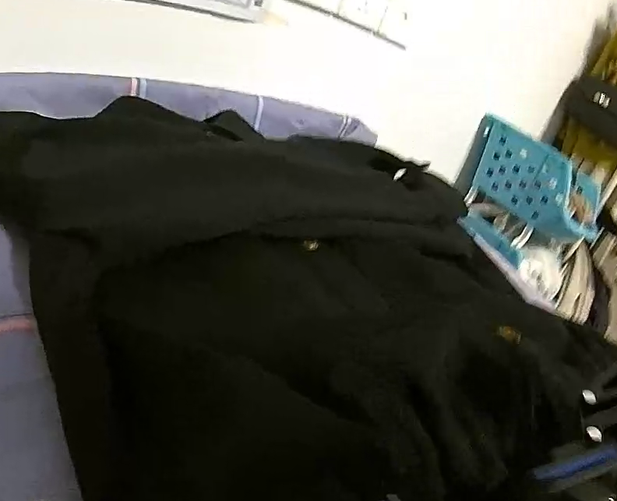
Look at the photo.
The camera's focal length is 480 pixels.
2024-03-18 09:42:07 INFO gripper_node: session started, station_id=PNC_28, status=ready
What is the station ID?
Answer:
PNC_28
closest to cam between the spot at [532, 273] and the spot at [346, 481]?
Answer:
the spot at [346, 481]
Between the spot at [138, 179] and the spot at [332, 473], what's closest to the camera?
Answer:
the spot at [332, 473]
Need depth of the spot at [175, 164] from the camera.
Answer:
27.9 cm
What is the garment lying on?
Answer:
A bluish-purple striped cloth
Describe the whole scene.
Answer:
A large black garment with a few buttons is spread over a bluish-purple striped cloth, filling most of the view. Behind it is a pale wall, and to the right are teal plastic baskets holding assorted items. More fabric and dark items are at the right edge, and the image is slightly blurry.
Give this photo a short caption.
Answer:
Black garment spread out indoors
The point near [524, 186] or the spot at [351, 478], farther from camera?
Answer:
the point near [524, 186]
